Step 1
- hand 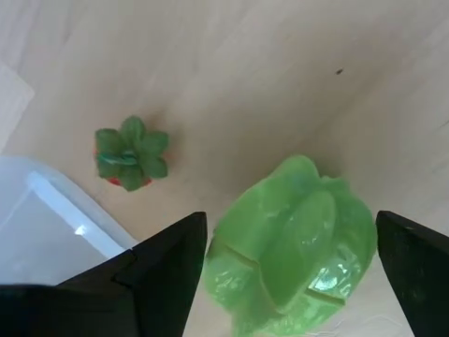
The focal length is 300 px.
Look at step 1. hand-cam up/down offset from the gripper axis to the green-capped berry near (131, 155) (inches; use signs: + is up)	0.8
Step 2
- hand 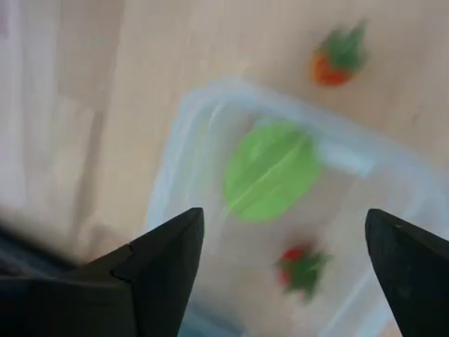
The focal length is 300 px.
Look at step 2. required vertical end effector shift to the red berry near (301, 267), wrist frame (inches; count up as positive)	-4.0
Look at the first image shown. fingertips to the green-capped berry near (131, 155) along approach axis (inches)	0.7
